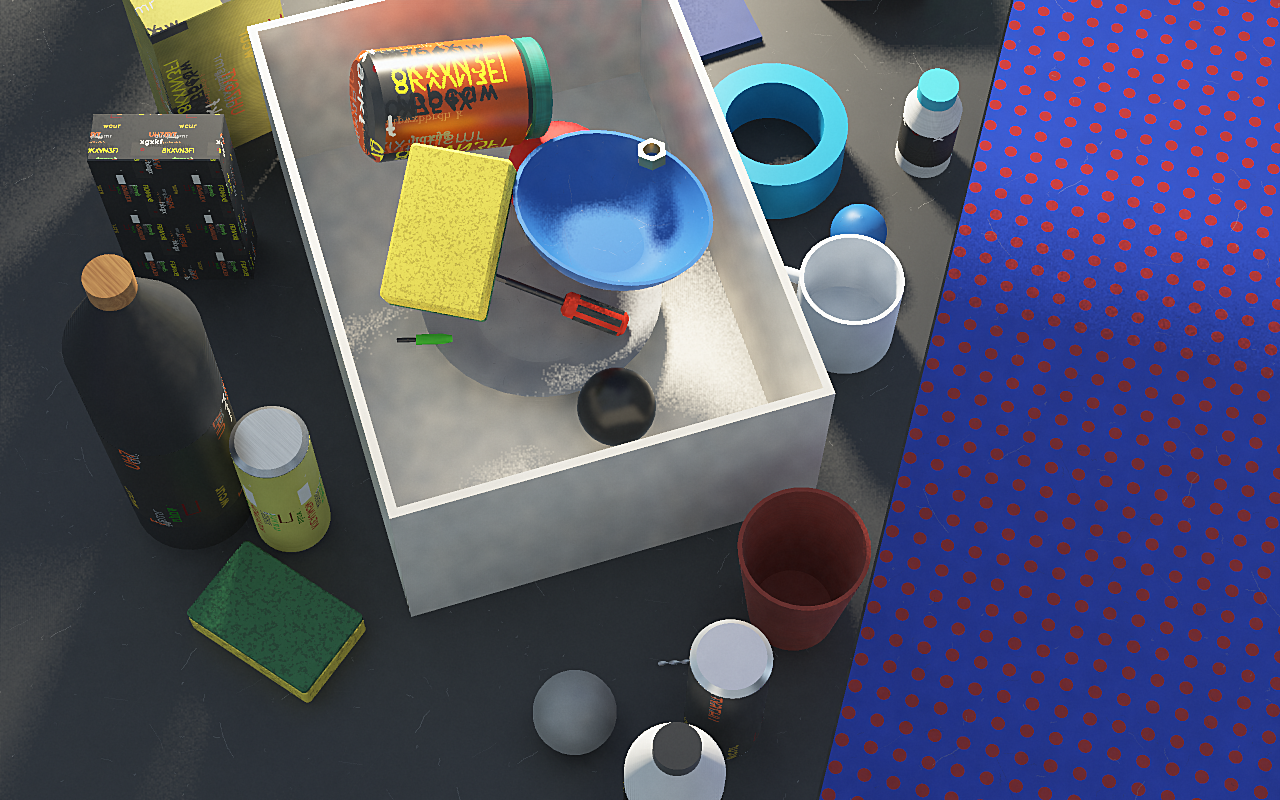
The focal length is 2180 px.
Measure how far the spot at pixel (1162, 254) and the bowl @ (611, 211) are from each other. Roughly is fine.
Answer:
4 feet
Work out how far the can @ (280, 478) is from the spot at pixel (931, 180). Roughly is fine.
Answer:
2 feet
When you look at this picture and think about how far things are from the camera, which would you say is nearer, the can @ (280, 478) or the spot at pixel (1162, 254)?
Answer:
the can @ (280, 478)
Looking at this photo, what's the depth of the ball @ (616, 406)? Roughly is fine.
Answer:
5 feet
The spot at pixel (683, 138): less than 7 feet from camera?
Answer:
yes
